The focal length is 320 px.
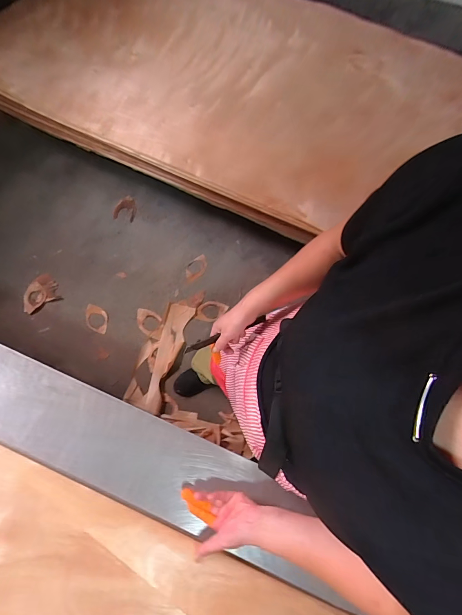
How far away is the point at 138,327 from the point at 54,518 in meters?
0.980

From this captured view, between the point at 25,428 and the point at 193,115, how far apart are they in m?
1.319

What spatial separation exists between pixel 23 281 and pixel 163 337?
76.9 cm

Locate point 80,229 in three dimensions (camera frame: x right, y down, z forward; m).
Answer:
(-0.779, -0.403, 1.627)

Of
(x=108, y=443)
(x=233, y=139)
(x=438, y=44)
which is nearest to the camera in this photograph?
(x=108, y=443)

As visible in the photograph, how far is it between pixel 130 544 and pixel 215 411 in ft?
2.687

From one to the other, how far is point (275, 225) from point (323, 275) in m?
0.850

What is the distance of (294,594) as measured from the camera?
50.5 cm

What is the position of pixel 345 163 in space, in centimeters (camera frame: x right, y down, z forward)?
(45.2, -56.9, 128.0)

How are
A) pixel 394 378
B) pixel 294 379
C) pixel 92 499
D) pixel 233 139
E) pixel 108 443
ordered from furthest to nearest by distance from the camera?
pixel 233 139 > pixel 108 443 > pixel 92 499 > pixel 294 379 > pixel 394 378

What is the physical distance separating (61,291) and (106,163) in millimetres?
769

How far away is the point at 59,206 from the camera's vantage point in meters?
1.606

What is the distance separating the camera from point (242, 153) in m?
1.257

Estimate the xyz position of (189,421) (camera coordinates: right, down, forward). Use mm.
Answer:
(-172, 472, 1302)

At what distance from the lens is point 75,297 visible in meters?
1.504

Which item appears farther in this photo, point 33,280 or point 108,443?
point 33,280

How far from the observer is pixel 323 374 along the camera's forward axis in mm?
305

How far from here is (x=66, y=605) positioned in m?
0.493

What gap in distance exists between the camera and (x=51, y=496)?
54.2cm

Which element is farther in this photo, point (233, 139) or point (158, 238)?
point (158, 238)

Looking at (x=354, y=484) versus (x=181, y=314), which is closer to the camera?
(x=354, y=484)

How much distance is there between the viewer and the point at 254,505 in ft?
1.660

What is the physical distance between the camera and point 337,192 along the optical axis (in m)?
1.292
